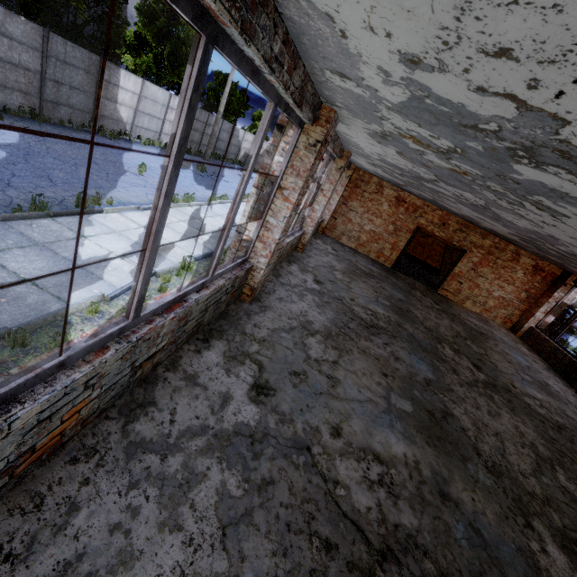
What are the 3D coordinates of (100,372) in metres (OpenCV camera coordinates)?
(-1.36, 0.61, 2.09)

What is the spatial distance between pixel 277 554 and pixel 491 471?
11.4 ft

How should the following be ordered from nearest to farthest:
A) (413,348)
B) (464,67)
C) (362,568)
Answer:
(464,67) → (362,568) → (413,348)

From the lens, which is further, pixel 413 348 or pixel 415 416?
pixel 413 348

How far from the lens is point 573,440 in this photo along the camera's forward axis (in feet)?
19.7

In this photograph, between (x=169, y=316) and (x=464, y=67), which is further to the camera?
(x=169, y=316)

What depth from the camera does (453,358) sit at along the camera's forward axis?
7.05 meters

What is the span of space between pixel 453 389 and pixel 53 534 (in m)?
6.07

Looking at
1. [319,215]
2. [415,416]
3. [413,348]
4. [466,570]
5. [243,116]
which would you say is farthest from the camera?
[243,116]

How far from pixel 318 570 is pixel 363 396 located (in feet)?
7.53

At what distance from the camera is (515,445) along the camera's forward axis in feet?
15.8

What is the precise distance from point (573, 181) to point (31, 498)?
14.6 ft

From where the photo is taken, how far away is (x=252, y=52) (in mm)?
1864

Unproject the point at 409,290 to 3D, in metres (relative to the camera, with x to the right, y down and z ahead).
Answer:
(4.74, 0.09, 11.27)

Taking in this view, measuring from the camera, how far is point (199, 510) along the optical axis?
214 cm

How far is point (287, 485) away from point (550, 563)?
3105 mm

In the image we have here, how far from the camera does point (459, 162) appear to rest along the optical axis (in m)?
3.39

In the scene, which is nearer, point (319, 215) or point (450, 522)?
point (450, 522)

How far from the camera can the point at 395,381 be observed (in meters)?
4.93

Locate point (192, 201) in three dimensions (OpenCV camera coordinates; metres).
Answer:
(-4.34, -3.93, 13.03)

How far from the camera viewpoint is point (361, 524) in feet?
8.45

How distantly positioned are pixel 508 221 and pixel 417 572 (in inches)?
249

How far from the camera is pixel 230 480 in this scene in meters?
2.42
